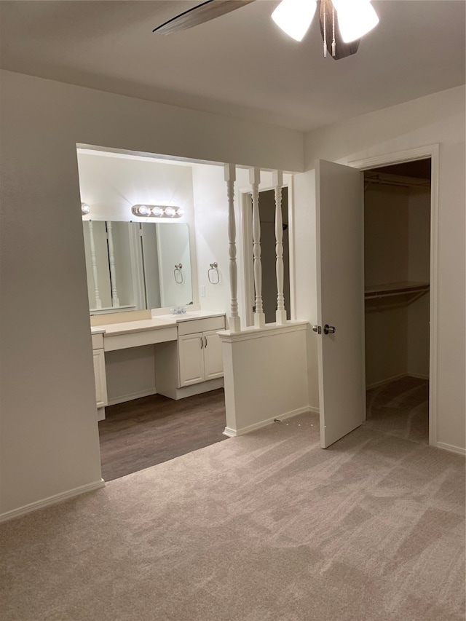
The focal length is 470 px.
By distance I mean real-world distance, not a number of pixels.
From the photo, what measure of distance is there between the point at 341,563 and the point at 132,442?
80.6 inches

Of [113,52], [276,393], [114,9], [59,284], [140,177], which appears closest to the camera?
[114,9]

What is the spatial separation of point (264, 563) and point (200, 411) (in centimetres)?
232

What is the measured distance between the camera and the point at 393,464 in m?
3.03

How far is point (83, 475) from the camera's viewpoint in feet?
9.39

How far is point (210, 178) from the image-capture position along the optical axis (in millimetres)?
5094

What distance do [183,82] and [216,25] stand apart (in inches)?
28.2

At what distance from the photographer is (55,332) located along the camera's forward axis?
271cm

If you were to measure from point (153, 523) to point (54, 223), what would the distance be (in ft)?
5.71

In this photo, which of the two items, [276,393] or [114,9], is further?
[276,393]

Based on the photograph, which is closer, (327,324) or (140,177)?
(327,324)

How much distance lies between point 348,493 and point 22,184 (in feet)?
8.27

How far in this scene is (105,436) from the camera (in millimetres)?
3854

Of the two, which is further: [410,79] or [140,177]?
[140,177]

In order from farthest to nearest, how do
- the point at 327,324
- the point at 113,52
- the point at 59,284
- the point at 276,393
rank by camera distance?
the point at 276,393 → the point at 327,324 → the point at 59,284 → the point at 113,52

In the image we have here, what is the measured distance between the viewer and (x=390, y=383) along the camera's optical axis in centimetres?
498

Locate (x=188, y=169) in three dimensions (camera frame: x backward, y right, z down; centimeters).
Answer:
(-527, -50, -158)

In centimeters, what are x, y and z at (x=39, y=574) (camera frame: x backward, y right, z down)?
(-214, -89, 121)

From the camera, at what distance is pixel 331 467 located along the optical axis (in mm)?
3037

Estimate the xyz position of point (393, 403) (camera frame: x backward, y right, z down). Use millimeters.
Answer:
(-4270, 1465, 850)

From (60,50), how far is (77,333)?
4.87ft

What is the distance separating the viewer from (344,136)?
3.71m

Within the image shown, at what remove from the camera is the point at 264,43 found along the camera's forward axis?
86.9 inches
